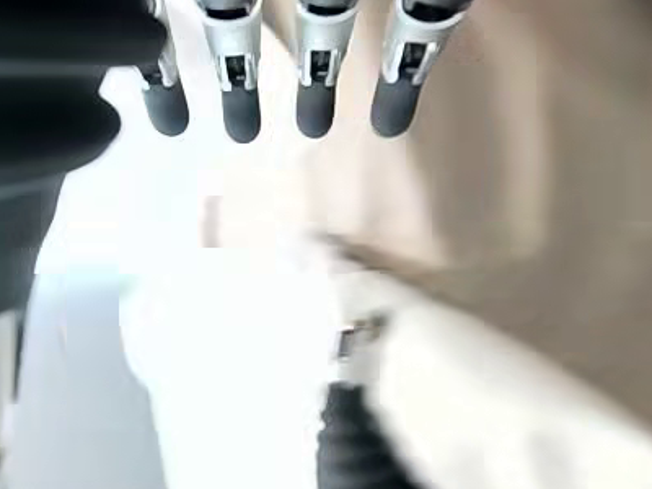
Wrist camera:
<question>Determine the additional camera distance of the surface at (470, 235) over the surface at (574, 393). (Unit: centimetres) Roughly is fine. Don't use digits.</question>
<answer>Six centimetres.</answer>
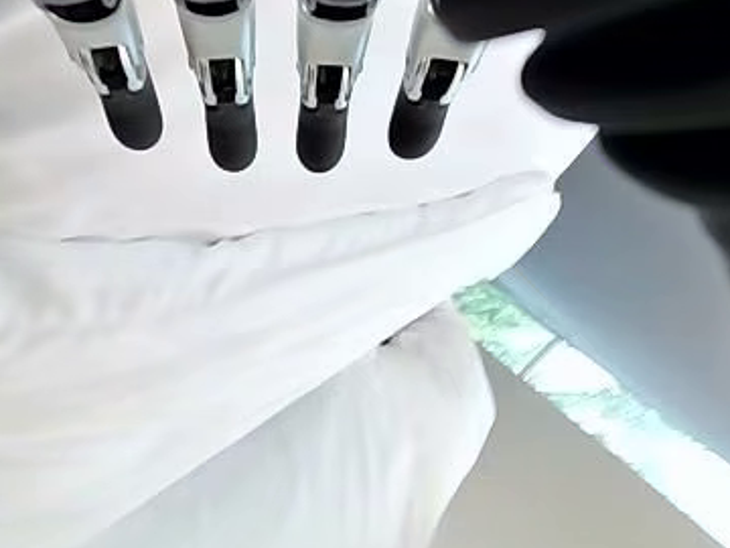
<question>Determine the additional camera distance of the surface at (394, 378) over the surface at (67, 272). (Unit: centimetres) Roughly is fine. Don't use digits.</question>
<answer>Sixty-three centimetres.</answer>
